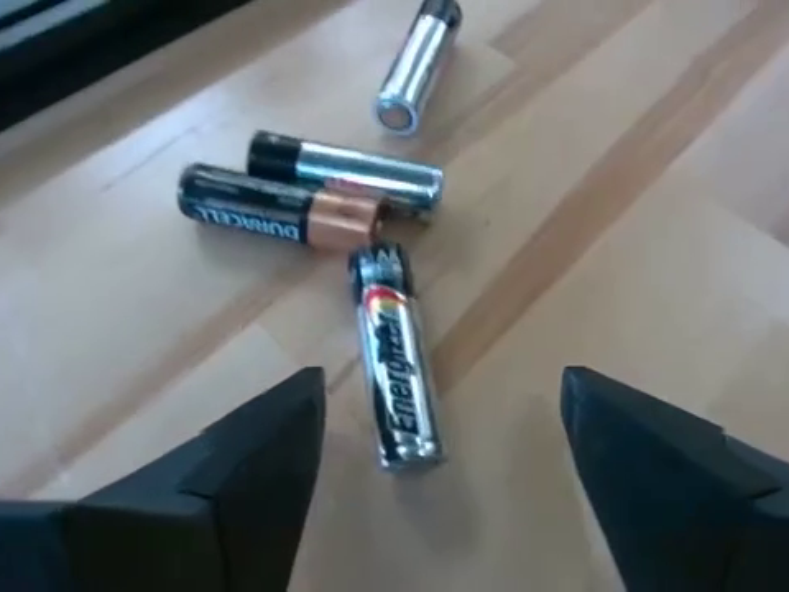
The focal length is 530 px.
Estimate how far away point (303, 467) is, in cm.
8.8
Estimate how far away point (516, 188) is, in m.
0.14
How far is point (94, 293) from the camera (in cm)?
12.3
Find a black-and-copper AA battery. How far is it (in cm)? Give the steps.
Location: (324, 219)
Opposite edges: (178, 189), (377, 229)
Size in the image = √((377 - 178)² + (229 - 189)²) = 203 px
Real size ≈ 4.7 cm
Distance = focal length × real size / size in the image = 530 × 4.7 / 203 = 12.3 cm
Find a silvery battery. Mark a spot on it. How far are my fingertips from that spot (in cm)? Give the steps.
Where the fingertips would meet: pixel (452, 393), depth ≈ 11.0 cm
Silvery battery: pixel (408, 84), depth ≈ 14.3 cm
Forward = object depth - fingertip depth = 14.3 - 11.0 = 3.3 cm
Right of the fingertips ≈ -0.9 cm
Down from the fingertips ≈ -7.7 cm
Distance = √(forward² + right² + down²) = √(3.3² + (-0.9)² + (-7.7)²) = 8.4 cm
